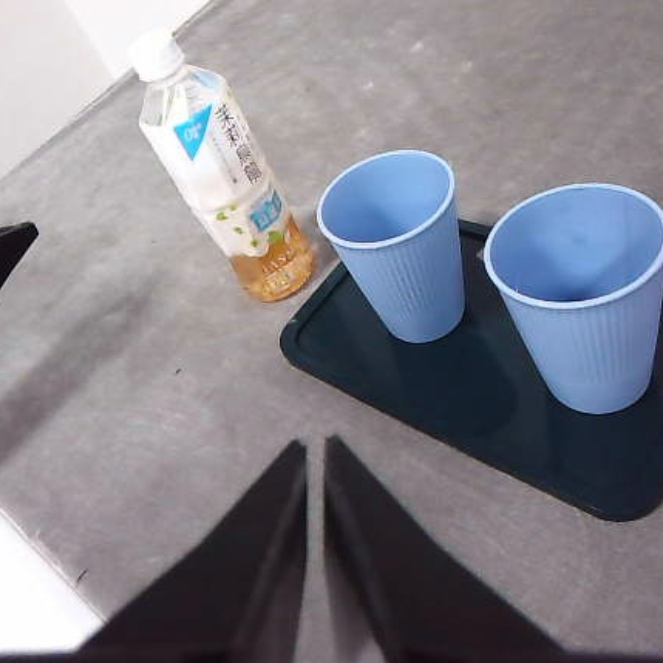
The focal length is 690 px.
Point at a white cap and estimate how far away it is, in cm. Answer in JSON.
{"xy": [153, 53], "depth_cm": 41.6}
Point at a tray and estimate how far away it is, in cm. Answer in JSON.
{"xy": [470, 388], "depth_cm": 42.1}
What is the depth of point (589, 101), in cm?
55.9
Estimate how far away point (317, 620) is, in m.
0.37
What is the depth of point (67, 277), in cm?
66.3
